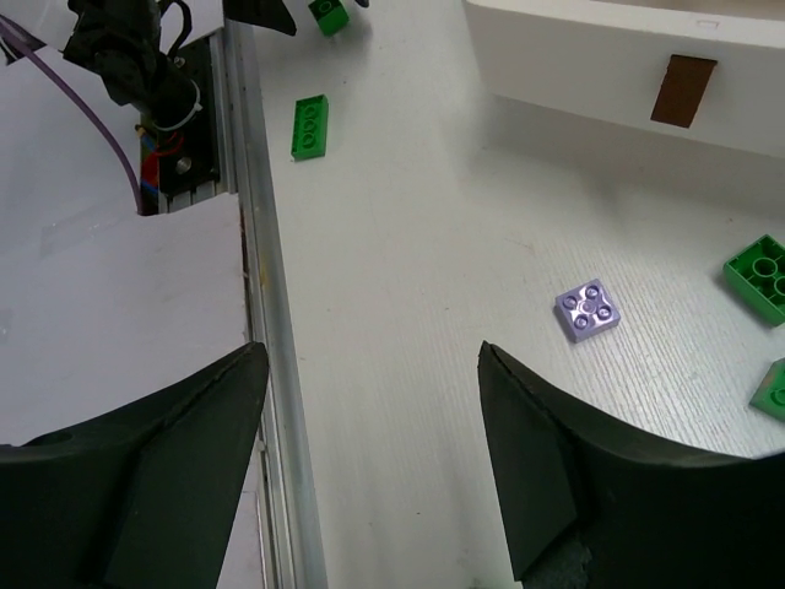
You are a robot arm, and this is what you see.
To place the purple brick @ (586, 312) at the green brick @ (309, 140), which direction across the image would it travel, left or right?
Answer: Left.
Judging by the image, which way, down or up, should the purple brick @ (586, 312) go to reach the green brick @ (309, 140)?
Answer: Up.
